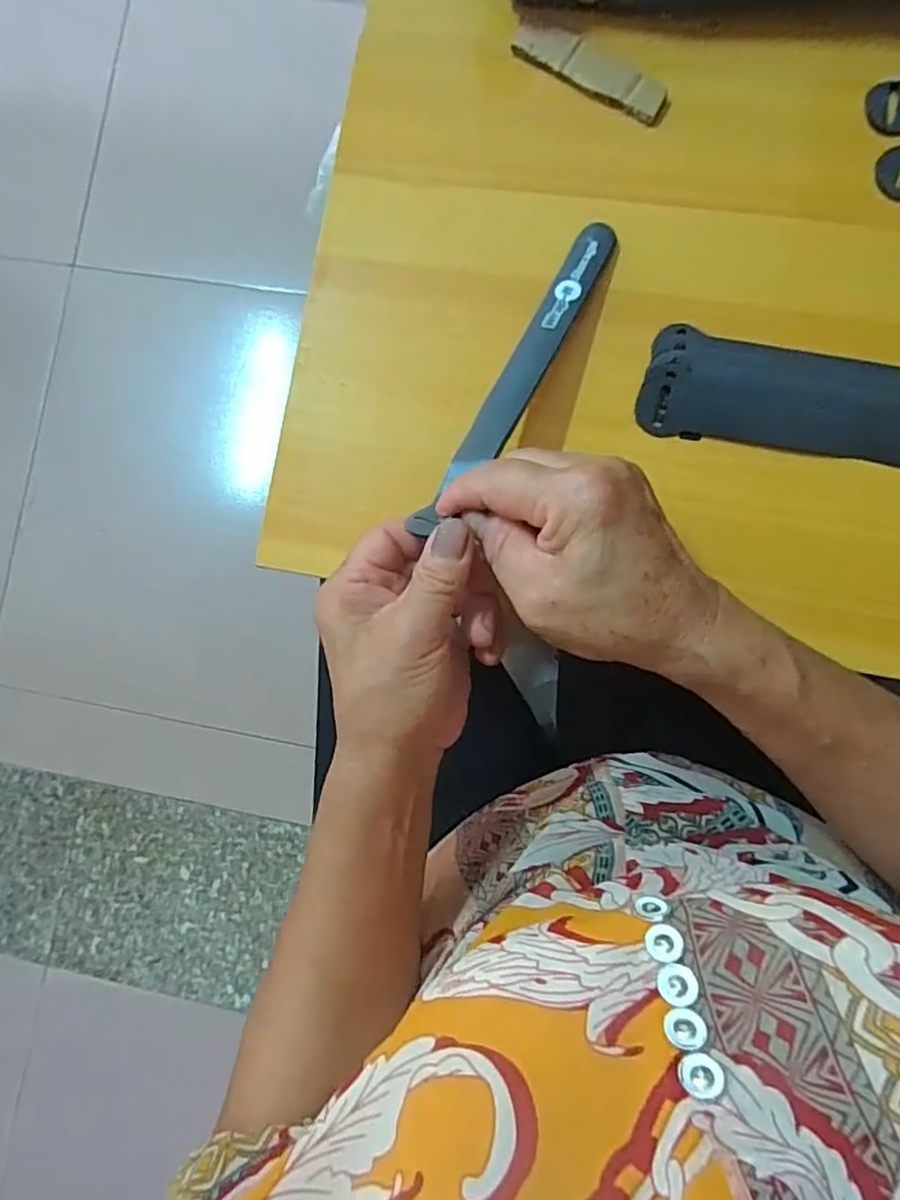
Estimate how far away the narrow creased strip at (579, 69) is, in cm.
32.7
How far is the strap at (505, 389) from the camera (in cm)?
30.8
